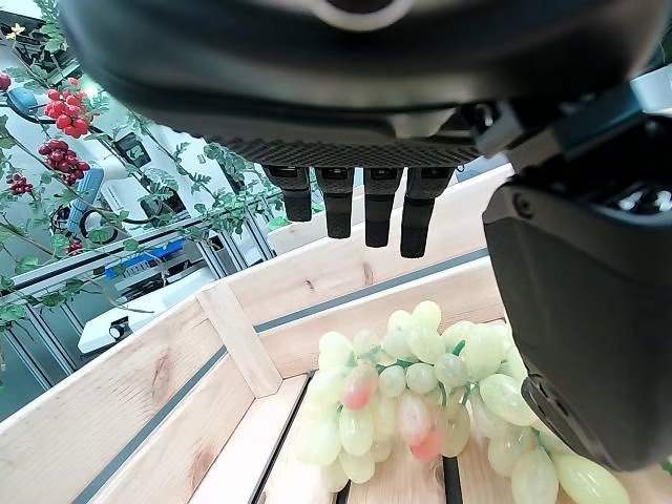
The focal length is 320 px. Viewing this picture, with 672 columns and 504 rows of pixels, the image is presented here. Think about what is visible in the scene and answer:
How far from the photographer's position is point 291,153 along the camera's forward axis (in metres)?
0.077

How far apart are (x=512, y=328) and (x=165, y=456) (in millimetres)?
302

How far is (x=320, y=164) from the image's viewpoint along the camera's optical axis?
0.277 feet

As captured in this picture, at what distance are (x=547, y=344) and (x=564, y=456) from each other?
10.9cm

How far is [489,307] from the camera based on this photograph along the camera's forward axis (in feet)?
0.980

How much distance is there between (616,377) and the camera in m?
0.063

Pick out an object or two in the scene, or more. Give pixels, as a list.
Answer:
- grapes (419, 389)

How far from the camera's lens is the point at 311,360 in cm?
36.2

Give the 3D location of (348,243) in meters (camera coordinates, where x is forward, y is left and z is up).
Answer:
(0.331, 0.004, 0.021)

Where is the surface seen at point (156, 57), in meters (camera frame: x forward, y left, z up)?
(0.048, 0.029, 0.031)

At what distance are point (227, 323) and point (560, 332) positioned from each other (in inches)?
13.41

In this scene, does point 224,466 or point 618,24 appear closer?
point 618,24

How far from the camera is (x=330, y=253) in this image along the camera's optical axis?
34.1 centimetres

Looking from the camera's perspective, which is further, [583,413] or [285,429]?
[285,429]

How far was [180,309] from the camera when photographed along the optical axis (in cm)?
32.4

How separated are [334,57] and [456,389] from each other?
0.603ft

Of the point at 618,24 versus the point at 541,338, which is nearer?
the point at 618,24

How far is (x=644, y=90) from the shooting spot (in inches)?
1.84
